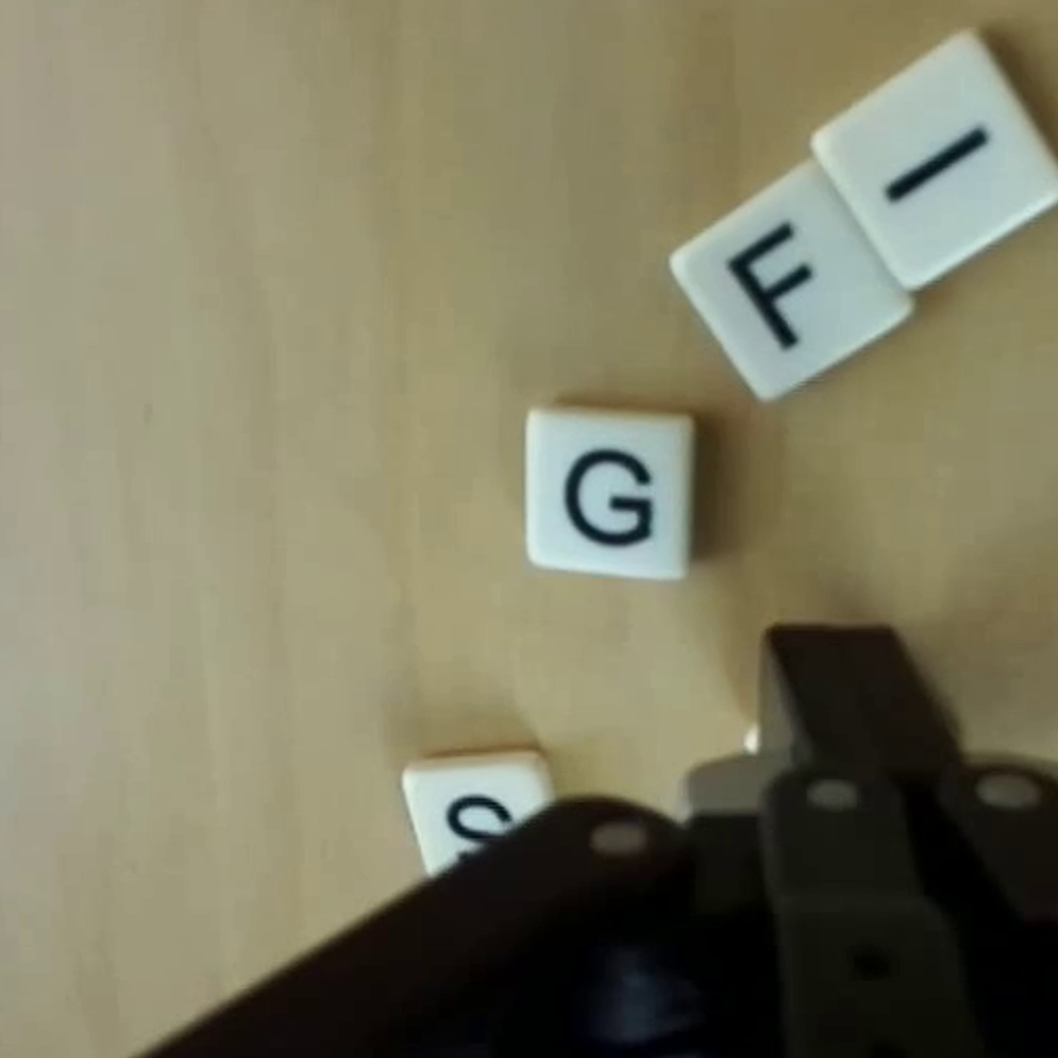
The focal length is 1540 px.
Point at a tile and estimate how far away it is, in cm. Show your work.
Pixel: (933, 153)
Edge pixels: (857, 218), (1023, 107)
Span in pixels = √((1023 − 857)² + (218 − 107)²) = 200 px
Physical span ≈ 1.8 cm
Depth = focal length × physical span / span in pixels = 1540 × 1.8 / 200 = 13.9 cm
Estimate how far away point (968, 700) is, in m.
0.173
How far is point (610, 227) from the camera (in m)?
0.164
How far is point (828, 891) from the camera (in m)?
0.108
